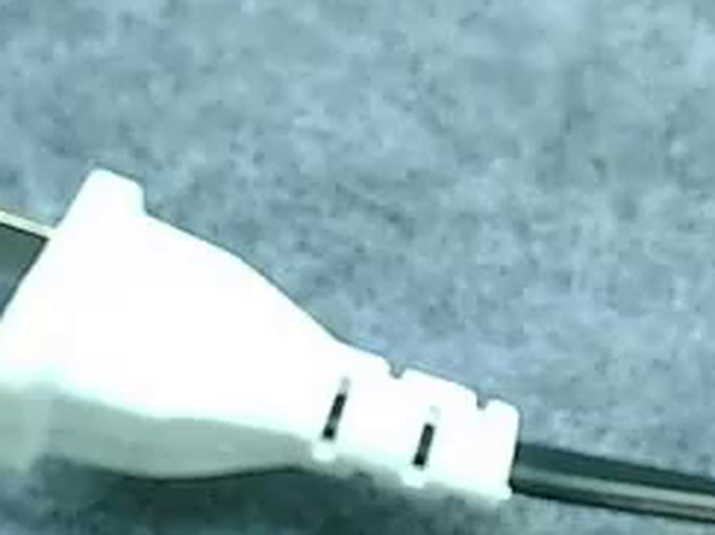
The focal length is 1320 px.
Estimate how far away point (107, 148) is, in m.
0.147
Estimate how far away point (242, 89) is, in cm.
14.7
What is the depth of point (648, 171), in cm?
15.2
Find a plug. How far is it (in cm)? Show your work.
Position in the image: (142, 357)
Opposite edges: (149, 475), (166, 226)
Size in pixels = sqrt((166 - 149)^2 + (475 - 226)^2) = 250 px
Actual size ≈ 2.4 cm
Distance = focal length * actual size / size in pixels = 1320 * 2.4 / 250 = 12.7 cm
